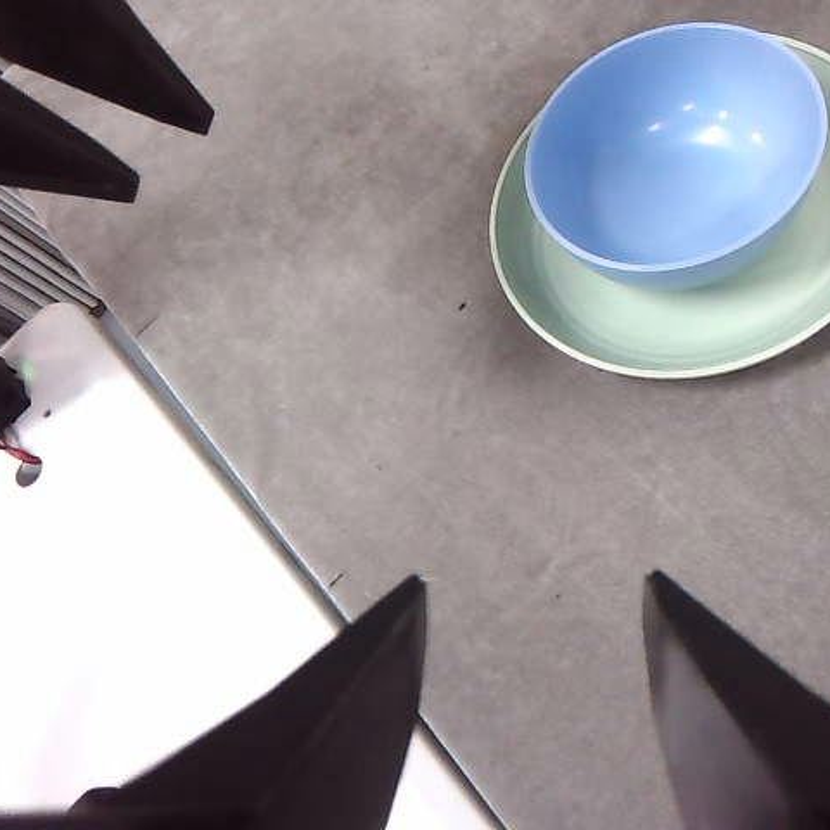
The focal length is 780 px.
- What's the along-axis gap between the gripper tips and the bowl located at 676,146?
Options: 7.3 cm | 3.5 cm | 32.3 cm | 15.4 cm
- 32.3 cm
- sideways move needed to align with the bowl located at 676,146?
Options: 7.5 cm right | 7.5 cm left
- 7.5 cm right
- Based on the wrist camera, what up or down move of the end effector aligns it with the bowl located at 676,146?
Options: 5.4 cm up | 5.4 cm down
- 5.4 cm up
